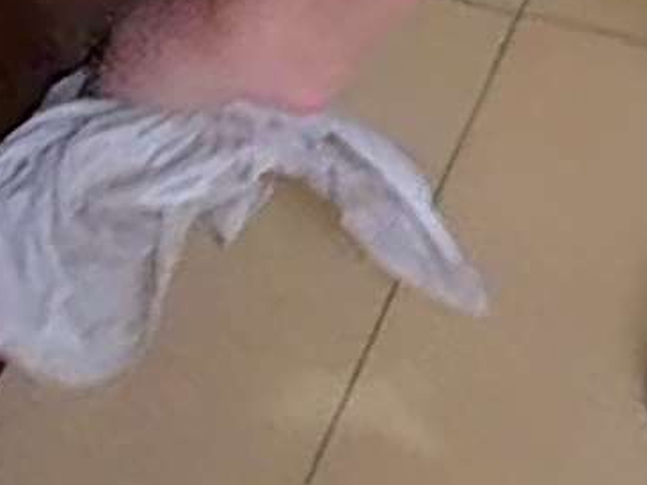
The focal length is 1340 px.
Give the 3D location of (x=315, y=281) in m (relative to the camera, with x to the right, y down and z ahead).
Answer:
(-0.003, 0.017, 0.570)

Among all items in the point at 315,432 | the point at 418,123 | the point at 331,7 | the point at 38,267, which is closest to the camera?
the point at 331,7

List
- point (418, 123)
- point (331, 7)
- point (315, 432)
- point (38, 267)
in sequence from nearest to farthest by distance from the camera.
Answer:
point (331, 7) < point (38, 267) < point (315, 432) < point (418, 123)

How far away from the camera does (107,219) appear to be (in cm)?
43.4

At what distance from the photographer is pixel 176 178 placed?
42.2cm

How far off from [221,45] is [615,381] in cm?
32.7

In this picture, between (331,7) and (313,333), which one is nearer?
(331,7)

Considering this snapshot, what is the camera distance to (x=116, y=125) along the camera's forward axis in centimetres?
42.8

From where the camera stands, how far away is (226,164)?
1.407 ft

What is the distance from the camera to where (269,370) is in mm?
545

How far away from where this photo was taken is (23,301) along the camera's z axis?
1.463 feet

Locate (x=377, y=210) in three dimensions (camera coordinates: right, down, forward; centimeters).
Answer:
(1.9, -1.1, 47.7)

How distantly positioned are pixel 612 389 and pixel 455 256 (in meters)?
0.213

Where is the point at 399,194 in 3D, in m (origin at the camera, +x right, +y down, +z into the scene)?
(0.026, -0.017, 0.473)

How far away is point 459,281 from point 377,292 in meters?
0.079

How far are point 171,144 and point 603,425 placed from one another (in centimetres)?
31.2

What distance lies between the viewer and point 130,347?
1.630 feet

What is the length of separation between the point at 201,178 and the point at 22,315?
0.082 meters

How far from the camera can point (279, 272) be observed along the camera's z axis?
574 mm

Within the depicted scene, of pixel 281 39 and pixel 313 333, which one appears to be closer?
pixel 281 39

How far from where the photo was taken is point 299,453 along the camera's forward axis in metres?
0.514

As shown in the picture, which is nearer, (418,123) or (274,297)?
(274,297)

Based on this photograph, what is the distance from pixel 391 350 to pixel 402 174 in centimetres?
10.0
